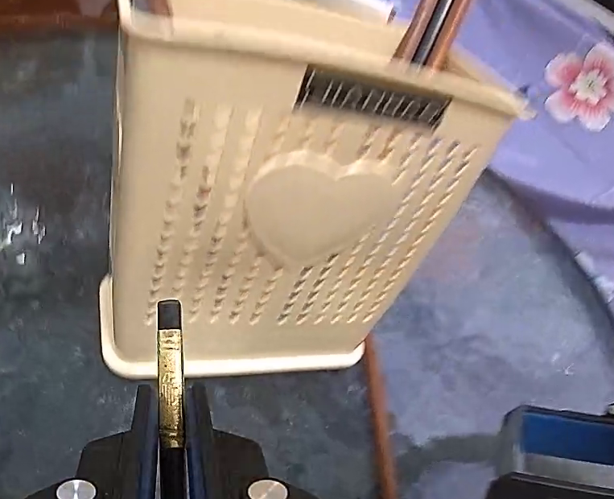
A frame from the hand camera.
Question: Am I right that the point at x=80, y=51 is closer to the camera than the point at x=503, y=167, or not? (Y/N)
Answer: Y

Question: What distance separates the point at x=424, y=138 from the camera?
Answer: 16.1 cm

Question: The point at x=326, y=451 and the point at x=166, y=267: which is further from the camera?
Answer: the point at x=326, y=451

